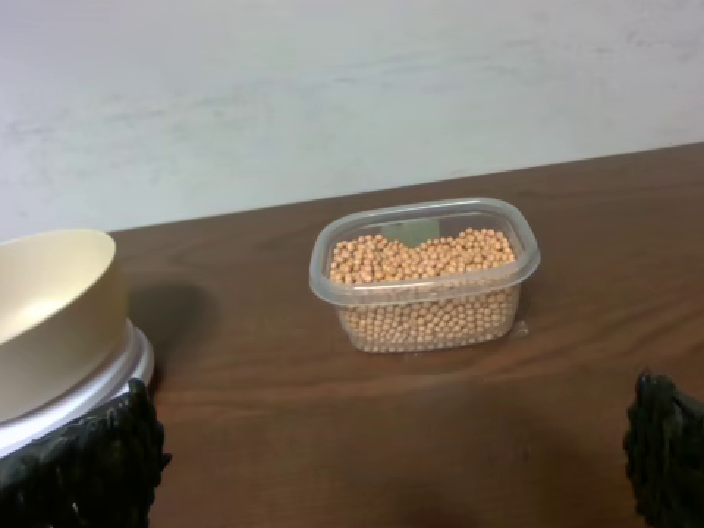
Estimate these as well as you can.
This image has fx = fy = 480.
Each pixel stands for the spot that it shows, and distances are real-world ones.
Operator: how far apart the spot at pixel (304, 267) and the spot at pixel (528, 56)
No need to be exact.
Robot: 35 cm
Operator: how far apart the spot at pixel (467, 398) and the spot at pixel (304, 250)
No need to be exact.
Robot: 27 cm
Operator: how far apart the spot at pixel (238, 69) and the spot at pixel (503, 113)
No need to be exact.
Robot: 31 cm
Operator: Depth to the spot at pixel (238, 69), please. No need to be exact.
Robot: 54 cm
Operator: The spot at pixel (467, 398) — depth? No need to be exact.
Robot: 30 cm
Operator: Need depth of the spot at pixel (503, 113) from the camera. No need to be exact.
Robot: 56 cm
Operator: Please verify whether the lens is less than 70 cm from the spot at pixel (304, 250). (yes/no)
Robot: yes
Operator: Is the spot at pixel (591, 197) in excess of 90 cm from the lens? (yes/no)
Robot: no
